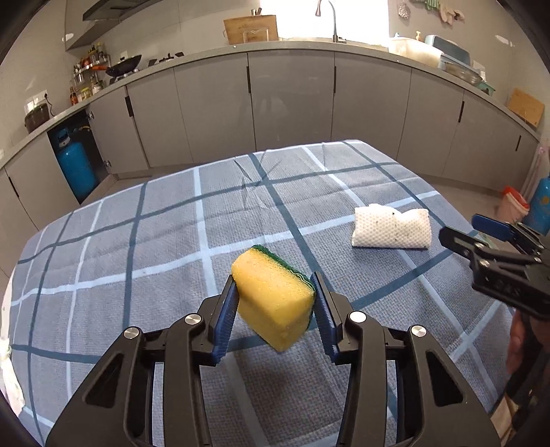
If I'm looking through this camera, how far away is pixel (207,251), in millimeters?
225 millimeters
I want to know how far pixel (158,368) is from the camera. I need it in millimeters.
133 millimeters
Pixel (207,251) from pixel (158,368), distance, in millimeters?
135 millimeters
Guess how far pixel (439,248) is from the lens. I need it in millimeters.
210 millimeters
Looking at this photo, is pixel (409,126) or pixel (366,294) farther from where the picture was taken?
pixel (409,126)
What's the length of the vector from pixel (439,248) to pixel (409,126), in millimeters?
1078 millimeters
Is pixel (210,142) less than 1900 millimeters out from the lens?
yes
